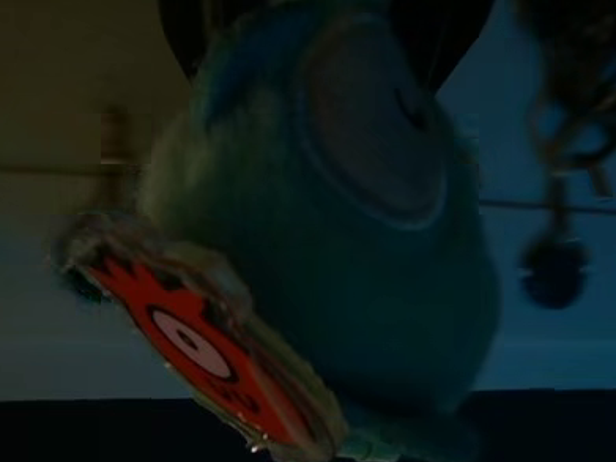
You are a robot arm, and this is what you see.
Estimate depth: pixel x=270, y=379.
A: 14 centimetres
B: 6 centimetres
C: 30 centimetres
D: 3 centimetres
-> B: 6 centimetres
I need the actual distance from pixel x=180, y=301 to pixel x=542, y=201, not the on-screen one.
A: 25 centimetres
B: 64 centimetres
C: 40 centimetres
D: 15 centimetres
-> D: 15 centimetres
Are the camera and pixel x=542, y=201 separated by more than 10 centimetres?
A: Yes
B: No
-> A: Yes
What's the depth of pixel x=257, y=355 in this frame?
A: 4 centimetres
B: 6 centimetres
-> B: 6 centimetres
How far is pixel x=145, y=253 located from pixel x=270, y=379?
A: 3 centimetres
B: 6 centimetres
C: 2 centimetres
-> C: 2 centimetres
